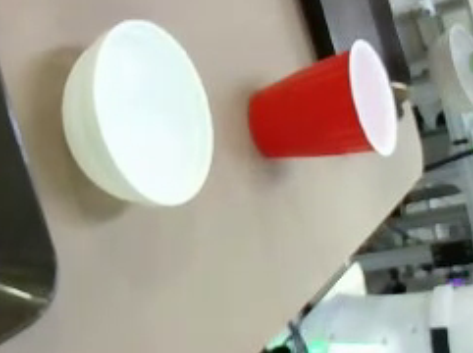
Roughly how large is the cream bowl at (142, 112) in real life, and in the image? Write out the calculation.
True size ≈ 11.1 cm
Edges: (137, 20), (137, 202)
Apparent size = 202 − 20 = 182 px
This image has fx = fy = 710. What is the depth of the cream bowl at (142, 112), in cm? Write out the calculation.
Distance from the camera = focal length × true size / apparent size = 710 × 11.1 / 182 = 43.3 cm
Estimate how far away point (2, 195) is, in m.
0.371
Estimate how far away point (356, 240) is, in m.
0.748
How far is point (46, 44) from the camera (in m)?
0.433
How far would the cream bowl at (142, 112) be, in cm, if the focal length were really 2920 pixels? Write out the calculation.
Distance from the camera = focal length × true size / apparent size = 2920 × 11.1 / 182 = 178.1 cm
